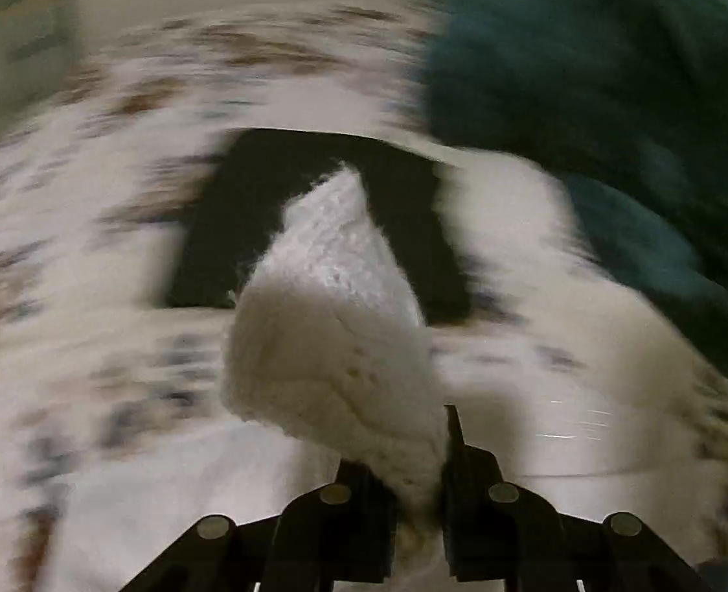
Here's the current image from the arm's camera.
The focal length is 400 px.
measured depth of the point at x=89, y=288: 31.0 centimetres
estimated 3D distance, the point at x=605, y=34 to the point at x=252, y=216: 48.3 centimetres
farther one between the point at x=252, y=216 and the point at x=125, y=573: The point at x=252, y=216
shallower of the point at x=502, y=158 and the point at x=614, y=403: The point at x=614, y=403
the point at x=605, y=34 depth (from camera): 35.9 centimetres
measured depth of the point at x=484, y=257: 35.1 centimetres
